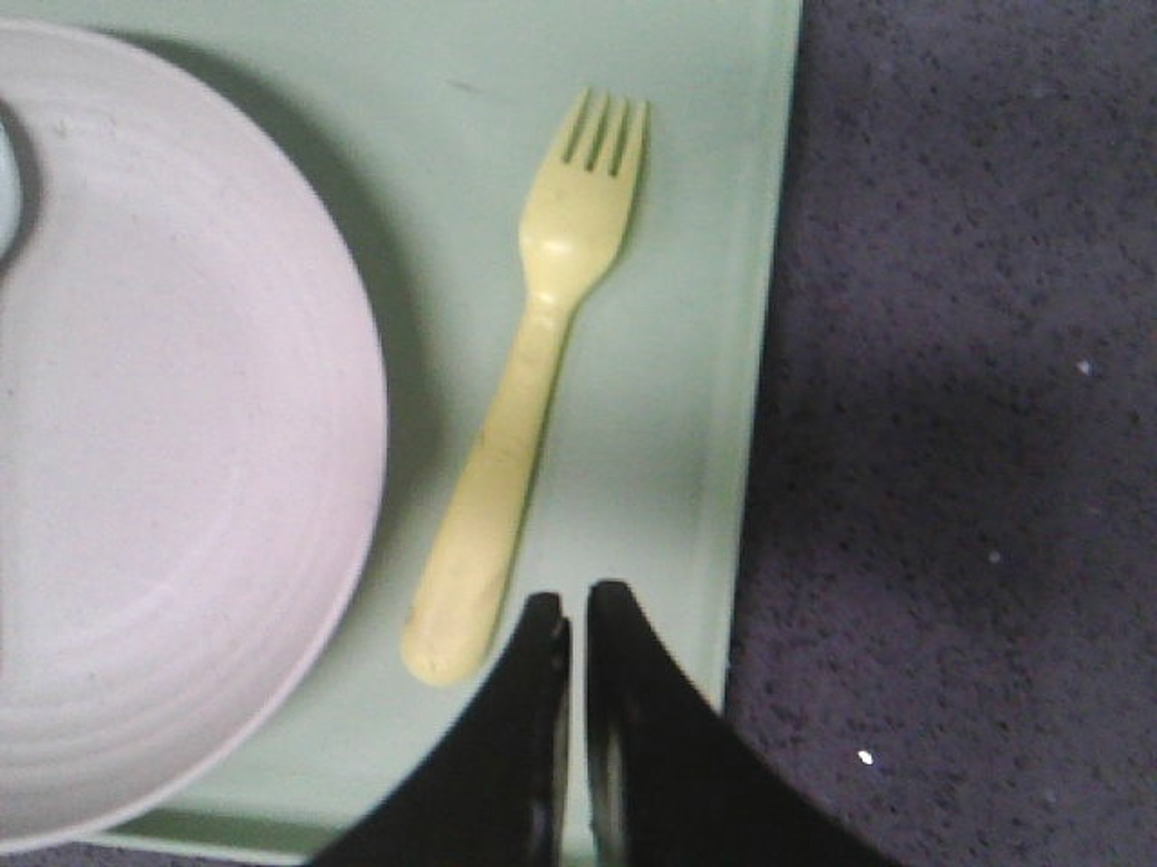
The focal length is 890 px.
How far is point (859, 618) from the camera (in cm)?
23.0
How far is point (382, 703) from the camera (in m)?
0.230
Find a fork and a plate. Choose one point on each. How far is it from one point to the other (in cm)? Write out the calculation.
Fork: at (575, 215), depth: about 22.8 cm
Plate: at (194, 378), depth: about 23.0 cm
Gap in the image plane: about 10.7 cm
Depth gap = 23.0 - 22.8 = 0.2 cm
Distance = sqrt(gap in the image plane^2 + depth gap^2) = sqrt(10.7^2 + 0.2^2) = 10.7 cm
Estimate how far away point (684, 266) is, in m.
0.231
